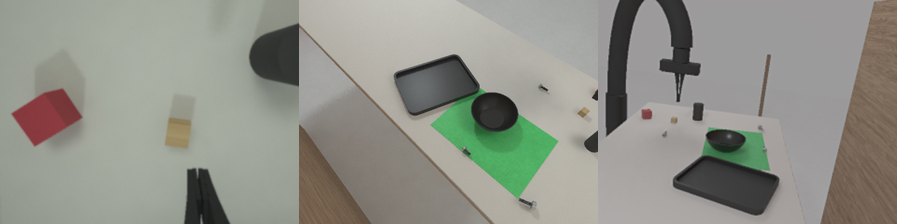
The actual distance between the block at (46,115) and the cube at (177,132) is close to 10.3 centimetres.
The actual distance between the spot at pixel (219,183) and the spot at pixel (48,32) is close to 20.3 centimetres.
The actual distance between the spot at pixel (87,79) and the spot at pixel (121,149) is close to 7.0 centimetres.
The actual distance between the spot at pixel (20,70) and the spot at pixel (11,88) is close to 1.9 centimetres.
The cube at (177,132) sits 20.4 centimetres from the camera.
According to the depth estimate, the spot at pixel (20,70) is 23.0 centimetres from the camera.
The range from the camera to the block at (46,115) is 20.2 centimetres.
